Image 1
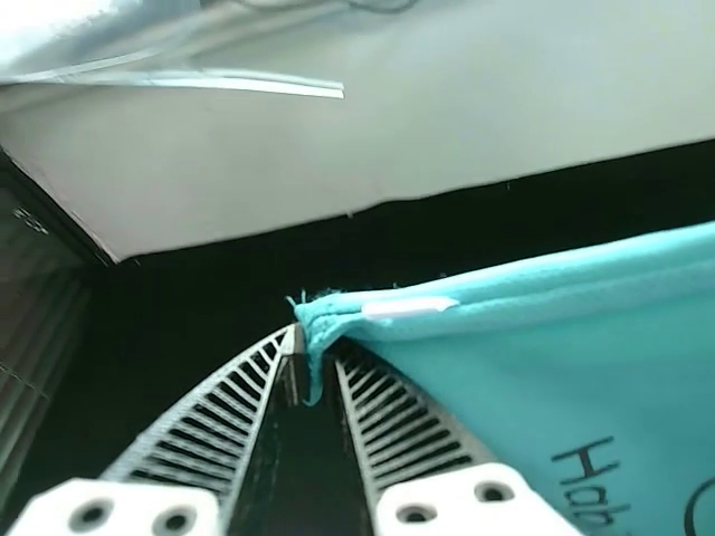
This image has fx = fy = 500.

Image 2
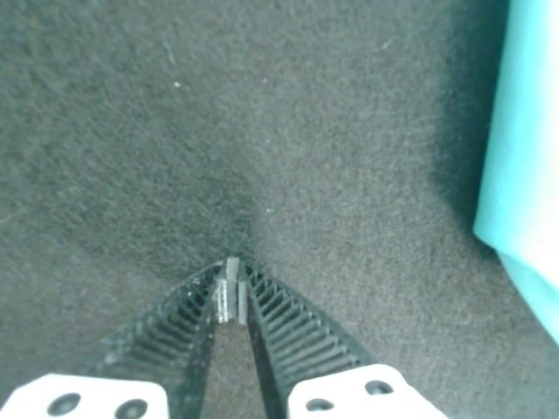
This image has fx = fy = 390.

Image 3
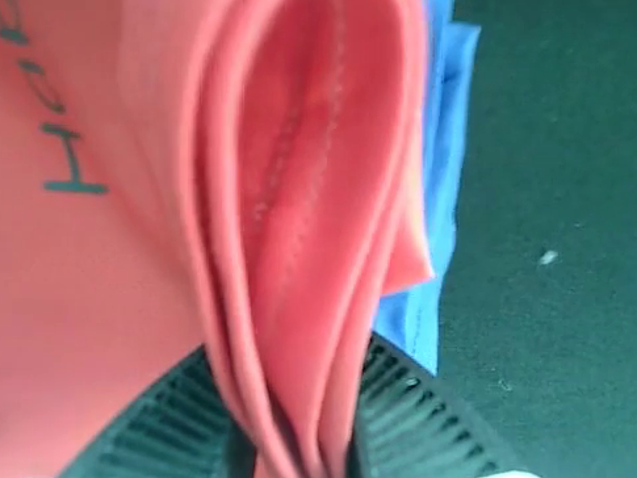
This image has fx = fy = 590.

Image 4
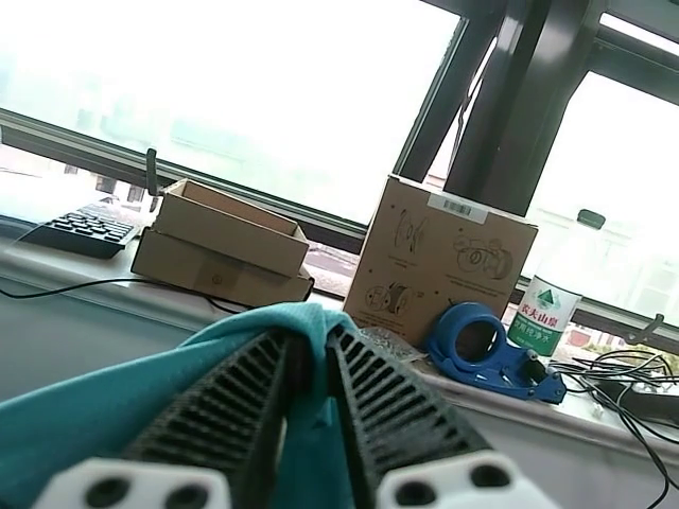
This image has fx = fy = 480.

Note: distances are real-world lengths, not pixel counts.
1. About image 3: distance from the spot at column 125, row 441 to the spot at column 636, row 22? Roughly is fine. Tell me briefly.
About 34 centimeters.
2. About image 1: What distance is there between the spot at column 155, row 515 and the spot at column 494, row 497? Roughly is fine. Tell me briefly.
Best guess: 5 centimeters.
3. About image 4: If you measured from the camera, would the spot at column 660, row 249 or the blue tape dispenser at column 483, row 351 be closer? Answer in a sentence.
That would be the blue tape dispenser at column 483, row 351.
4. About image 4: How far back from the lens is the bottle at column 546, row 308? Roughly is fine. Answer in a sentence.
I'd say 70 centimeters.
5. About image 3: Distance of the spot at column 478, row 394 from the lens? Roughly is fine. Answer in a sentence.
It's roughly 26 centimeters from the lens.
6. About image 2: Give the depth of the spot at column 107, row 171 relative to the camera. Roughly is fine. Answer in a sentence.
I'd estimate 14 centimeters.
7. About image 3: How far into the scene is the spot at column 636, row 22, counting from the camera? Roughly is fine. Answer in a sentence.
It's about 32 centimeters away.
